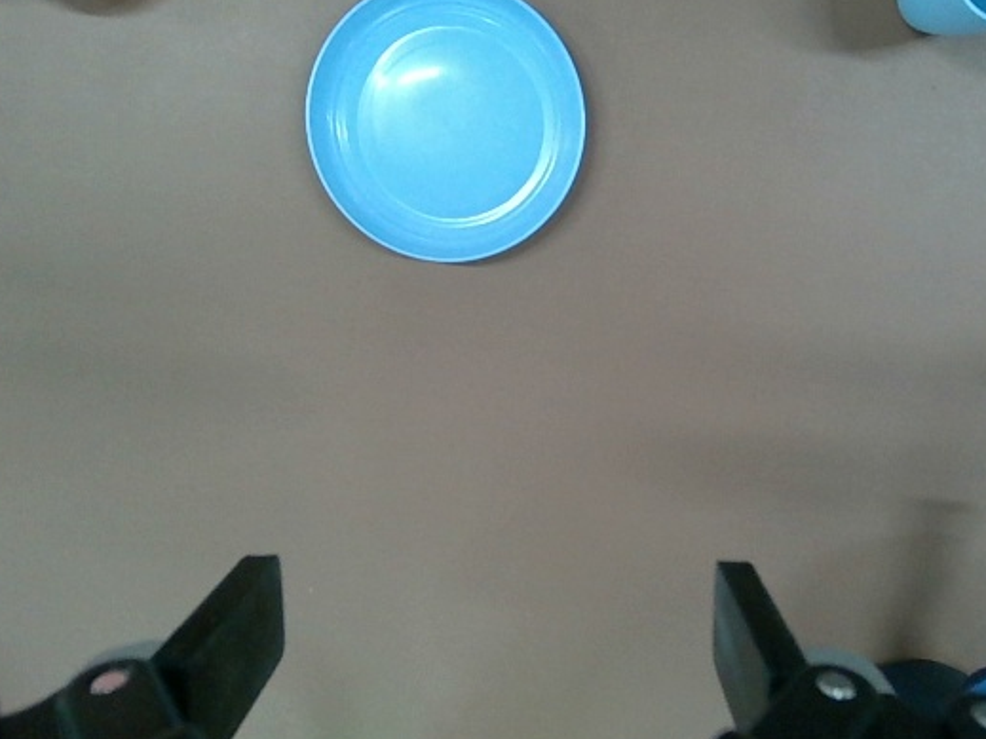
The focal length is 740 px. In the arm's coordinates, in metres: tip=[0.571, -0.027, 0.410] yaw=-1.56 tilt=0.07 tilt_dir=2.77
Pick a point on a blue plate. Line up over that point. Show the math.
Blue plate: at (445, 116)
Going straight down, the gripper lands at: (547, 294)
Offset right in the image ≈ -0.074 m
Offset up in the image ≈ 0.134 m
Image right, in the arm's axes = (cos(yaw), sin(yaw)) = (cos(-1.56), sin(-1.56)) = (0.011, -1.000)
Image up, in the arm's axes = (-sin(yaw), cos(yaw)) = (1.000, 0.011)
Move = offset right × image right + offset up × image up = -0.074 × (0.011, -1.000) + 0.134 × (1.000, 0.011) = (0.133, 0.075) m
Target = tip + move = (0.571, -0.027) + (0.133, 0.075) = (0.704, 0.048) m
Length of the move = √(0.133² + 0.075²) = 0.153 m
Already lined up (within 0.02 m)? 0.153 ≥ 0.02, so no
